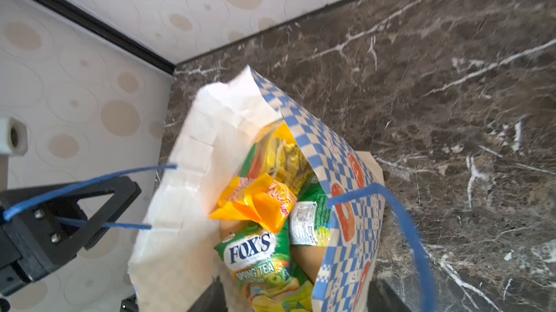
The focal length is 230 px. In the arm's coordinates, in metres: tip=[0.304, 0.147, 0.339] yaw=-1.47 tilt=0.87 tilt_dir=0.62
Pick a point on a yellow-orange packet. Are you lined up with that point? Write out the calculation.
Yellow-orange packet: at (257, 202)
Spot straight below the gripper: (325, 278)
Gap right in the picture ≈ -0.117 m
Gap up in the picture ≈ 0.048 m
Picture right, in the arm's axes = (cos(yaw), sin(yaw)) = (cos(-1.47), sin(-1.47)) = (0.101, -0.995)
Picture up, in the arm's axes = (-sin(yaw), cos(yaw)) = (0.995, 0.101)
Move = gap right × picture right + gap up × picture up = -0.117 × (0.101, -0.995) + 0.048 × (0.995, 0.101) = (0.036, 0.121) m
New position = tip + move = (0.304, 0.147) + (0.036, 0.121) = (0.340, 0.268) m
Length of the move = √(0.036² + 0.121²) = 0.126 m
Lined up (within 0.02 m)? 0.126 ≥ 0.02, so no
